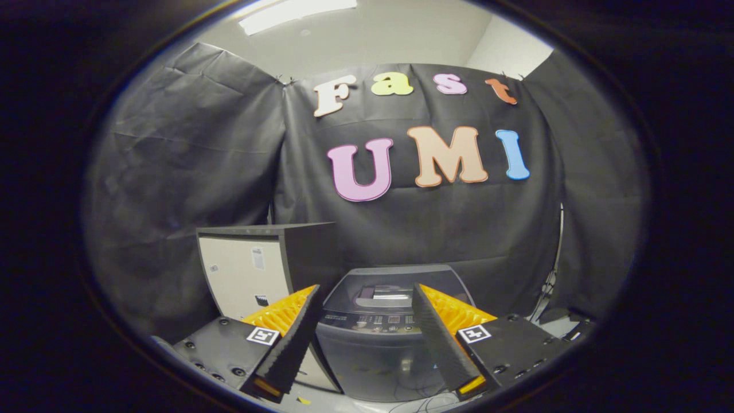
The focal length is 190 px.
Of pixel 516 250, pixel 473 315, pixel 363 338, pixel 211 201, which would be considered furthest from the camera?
pixel 516 250

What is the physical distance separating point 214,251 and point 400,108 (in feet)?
3.230

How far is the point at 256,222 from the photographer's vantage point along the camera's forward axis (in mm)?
751

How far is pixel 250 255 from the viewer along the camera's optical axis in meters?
0.376

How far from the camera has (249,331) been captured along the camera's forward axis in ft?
0.197

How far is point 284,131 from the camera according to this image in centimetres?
82.0

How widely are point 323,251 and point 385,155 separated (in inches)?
20.18

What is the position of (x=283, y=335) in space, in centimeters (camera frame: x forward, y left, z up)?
(6.9, 4.5, -7.2)

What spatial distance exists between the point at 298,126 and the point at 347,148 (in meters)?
0.327

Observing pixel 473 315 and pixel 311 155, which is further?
pixel 311 155

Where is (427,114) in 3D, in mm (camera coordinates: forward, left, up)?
(733, -262, 532)

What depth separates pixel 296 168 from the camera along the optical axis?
82.9 cm

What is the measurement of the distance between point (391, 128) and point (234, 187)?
734mm

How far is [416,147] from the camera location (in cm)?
74.4

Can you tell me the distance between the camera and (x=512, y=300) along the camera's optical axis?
2.293ft

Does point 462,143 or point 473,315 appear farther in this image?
point 462,143

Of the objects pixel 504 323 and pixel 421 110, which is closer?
pixel 504 323

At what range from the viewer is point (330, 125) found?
812 millimetres

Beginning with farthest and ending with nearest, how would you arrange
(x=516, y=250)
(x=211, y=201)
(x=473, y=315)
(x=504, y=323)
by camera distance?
(x=516, y=250), (x=211, y=201), (x=473, y=315), (x=504, y=323)

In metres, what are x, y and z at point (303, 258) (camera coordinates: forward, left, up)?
(0.413, 0.161, -0.120)

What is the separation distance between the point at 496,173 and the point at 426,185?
1.167 ft

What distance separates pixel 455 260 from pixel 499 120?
0.834 metres

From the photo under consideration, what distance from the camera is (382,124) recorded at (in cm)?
76.1
